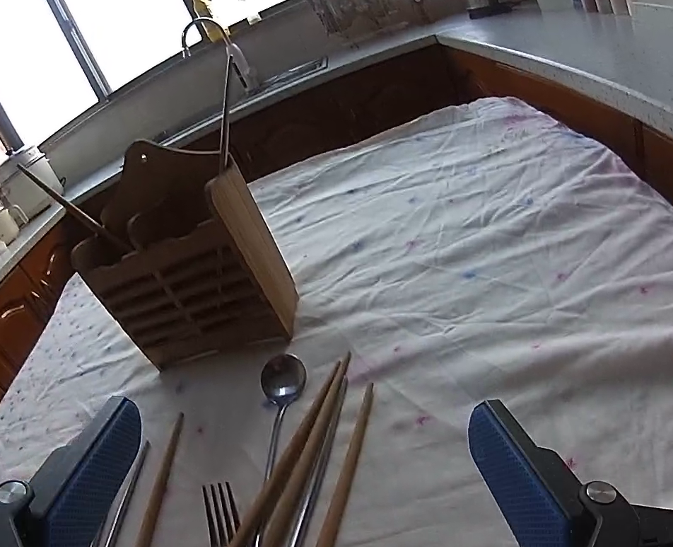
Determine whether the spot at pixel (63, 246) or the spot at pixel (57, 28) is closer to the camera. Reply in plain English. The spot at pixel (63, 246) is nearer the lens.
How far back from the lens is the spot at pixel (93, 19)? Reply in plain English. About 163.8 centimeters.
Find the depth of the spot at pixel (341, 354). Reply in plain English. Approximately 31.1 centimeters.
